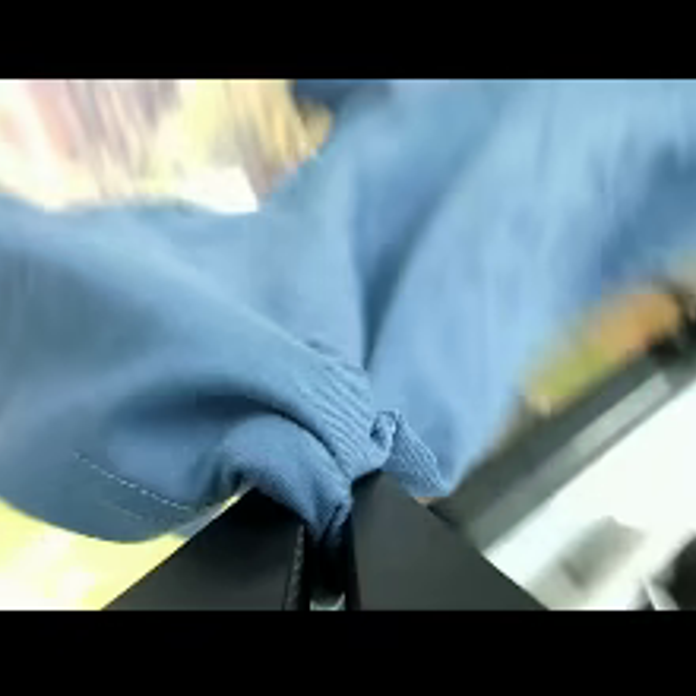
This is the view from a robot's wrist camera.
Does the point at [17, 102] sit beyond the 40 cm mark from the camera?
Yes.
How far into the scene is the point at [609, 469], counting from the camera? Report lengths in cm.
75.3 cm.
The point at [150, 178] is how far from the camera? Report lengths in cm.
56.3 cm.
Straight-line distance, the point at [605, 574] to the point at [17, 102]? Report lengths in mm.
646 mm.
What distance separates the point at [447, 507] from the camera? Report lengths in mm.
659 mm.
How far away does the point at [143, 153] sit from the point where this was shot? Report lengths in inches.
22.3 in.
